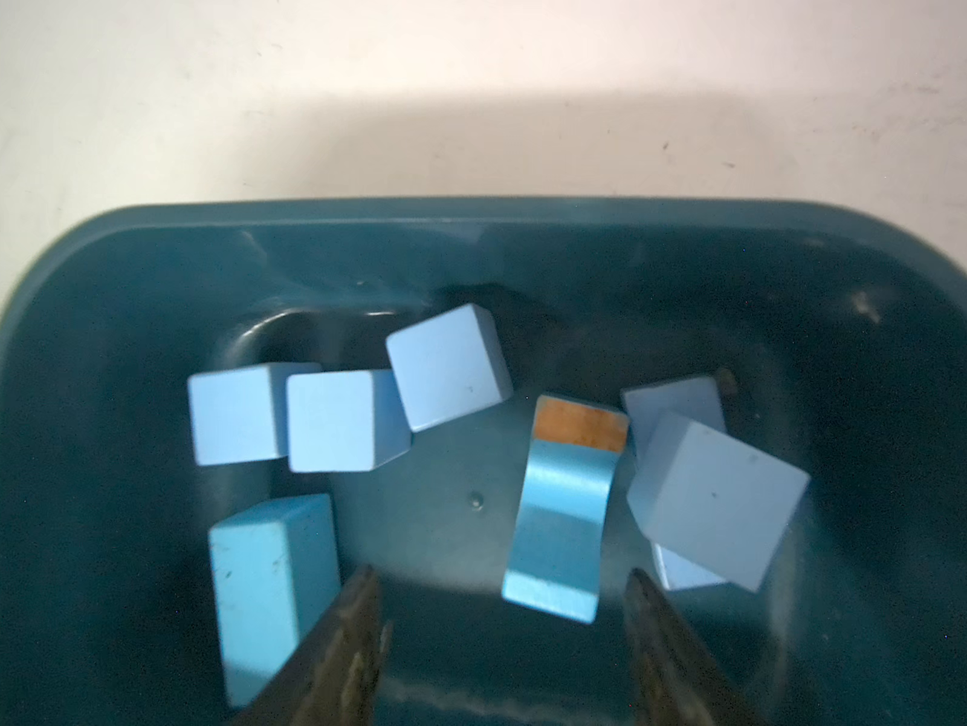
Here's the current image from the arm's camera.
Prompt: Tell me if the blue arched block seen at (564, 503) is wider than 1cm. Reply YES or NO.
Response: YES

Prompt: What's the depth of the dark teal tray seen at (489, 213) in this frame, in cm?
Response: 8.8

